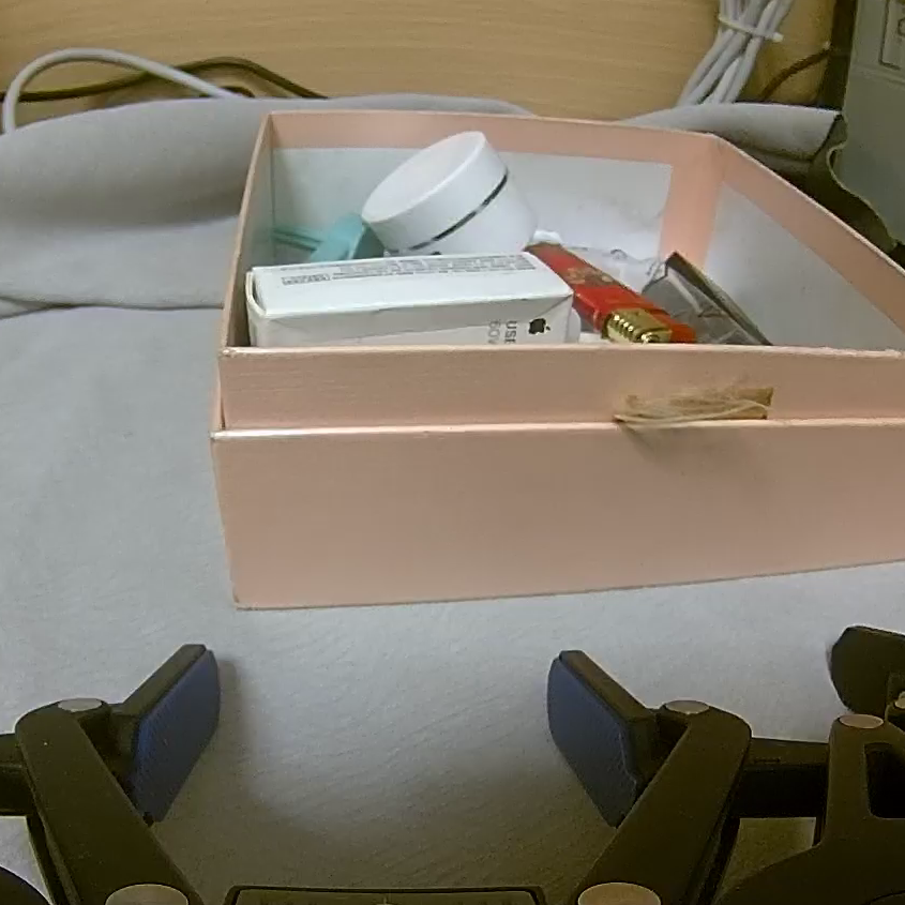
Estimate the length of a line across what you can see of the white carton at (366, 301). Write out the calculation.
True span ≈ 7.0 cm
Opposite edges: (247, 305), (571, 296)
Span in the image = √((571 − 247)² + (305 − 296)²) = 324 px
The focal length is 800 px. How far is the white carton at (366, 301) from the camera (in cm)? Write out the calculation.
Depth = focal length × true span ÷ span in the image = 800 × 7.0 ÷ 324 = 17.3 cm
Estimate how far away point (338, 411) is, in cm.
15.4
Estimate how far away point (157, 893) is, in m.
0.062
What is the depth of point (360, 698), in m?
0.165
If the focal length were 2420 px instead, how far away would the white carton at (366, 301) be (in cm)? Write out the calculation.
Depth = focal length × true span ÷ span in the image = 2420 × 7.0 ÷ 324 = 52.3 cm
